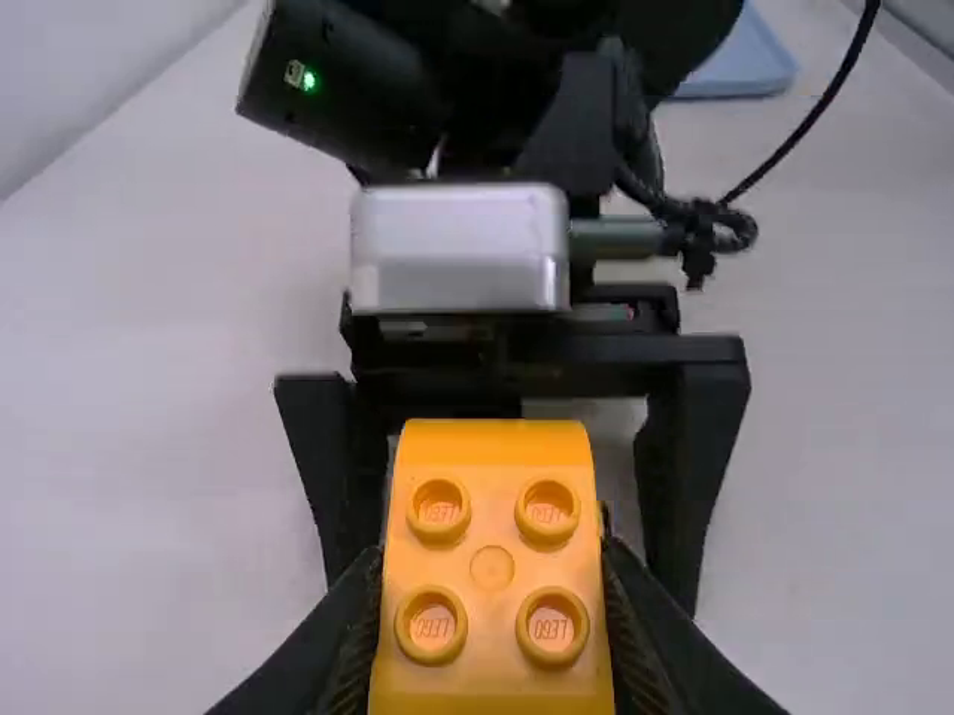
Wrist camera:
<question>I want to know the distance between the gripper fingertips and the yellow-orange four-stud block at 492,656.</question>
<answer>1.8 cm from the fingertips.</answer>
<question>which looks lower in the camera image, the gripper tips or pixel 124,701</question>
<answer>In the camera image, pixel 124,701 appears lower than the gripper tips.</answer>
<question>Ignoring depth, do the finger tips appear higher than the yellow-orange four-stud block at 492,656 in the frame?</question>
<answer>Yes.</answer>
